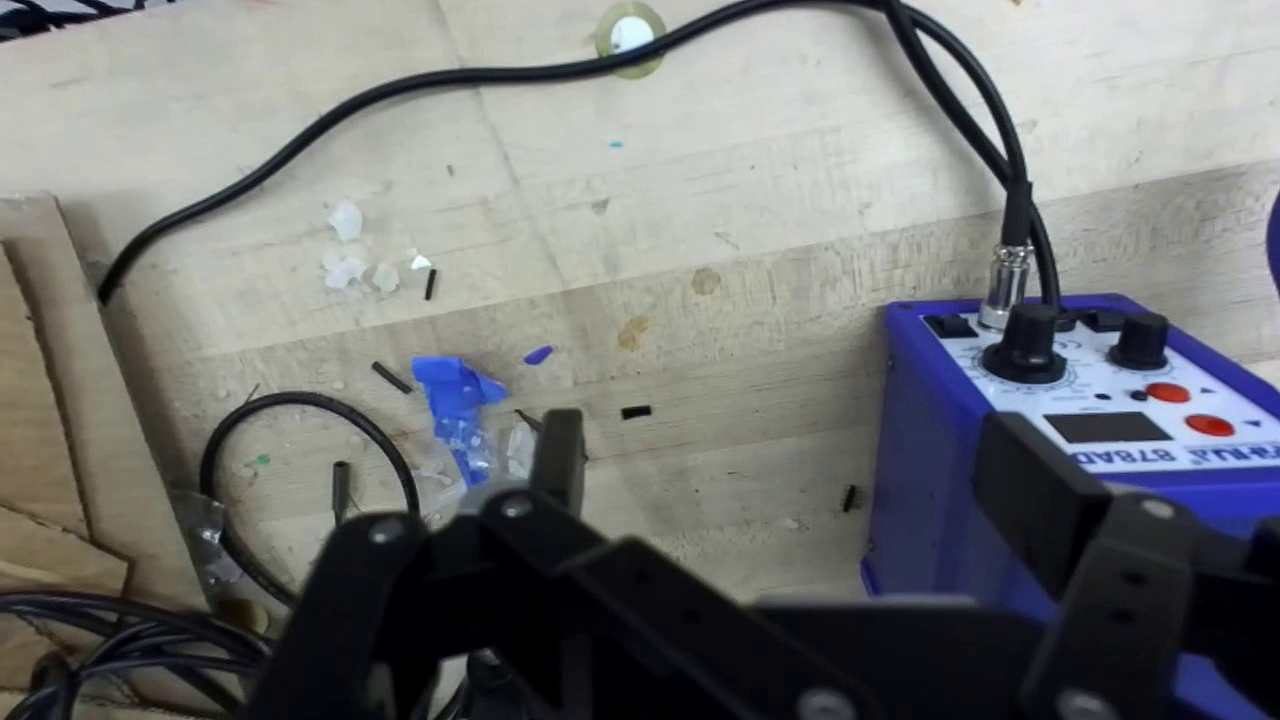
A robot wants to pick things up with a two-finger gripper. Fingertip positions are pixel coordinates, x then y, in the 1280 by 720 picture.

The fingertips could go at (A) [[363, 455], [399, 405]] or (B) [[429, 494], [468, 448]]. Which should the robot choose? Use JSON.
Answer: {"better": "A", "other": "slips"}

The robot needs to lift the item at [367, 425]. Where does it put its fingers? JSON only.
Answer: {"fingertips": [[364, 447], [402, 414]]}

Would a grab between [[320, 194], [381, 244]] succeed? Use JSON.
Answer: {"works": true}

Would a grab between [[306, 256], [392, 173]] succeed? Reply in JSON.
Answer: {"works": true}

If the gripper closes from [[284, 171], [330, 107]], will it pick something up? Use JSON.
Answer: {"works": false, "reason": "too_narrow"}

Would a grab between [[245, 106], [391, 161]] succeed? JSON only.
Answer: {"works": true}

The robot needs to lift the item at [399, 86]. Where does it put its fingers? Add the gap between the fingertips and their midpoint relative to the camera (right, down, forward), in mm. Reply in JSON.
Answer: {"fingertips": [[282, 103], [328, 177]], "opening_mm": 31, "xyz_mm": [-133, -87, 288]}

